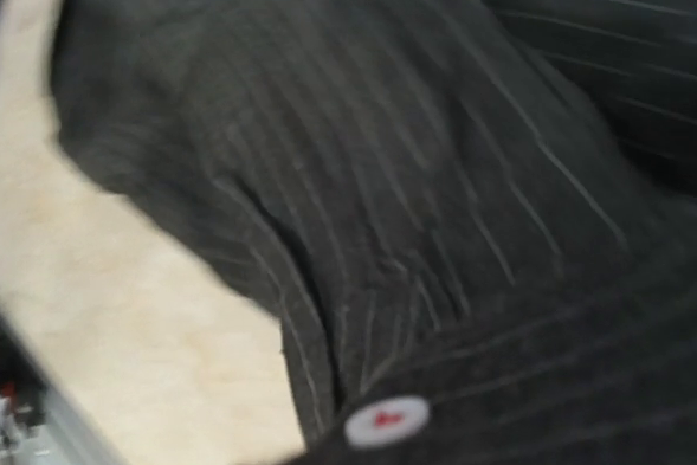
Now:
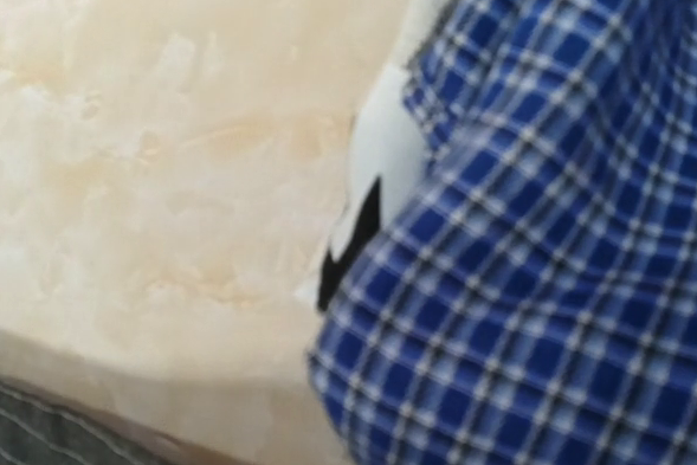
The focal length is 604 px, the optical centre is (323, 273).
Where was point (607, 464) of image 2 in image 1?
on the gripper
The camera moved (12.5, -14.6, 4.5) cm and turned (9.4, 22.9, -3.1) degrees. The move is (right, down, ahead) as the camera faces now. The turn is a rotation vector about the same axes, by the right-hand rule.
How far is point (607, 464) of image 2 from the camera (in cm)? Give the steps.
Match in image 1: it moves with the camera, so can't triangulate
Estimated depth ≈ 6.0 cm
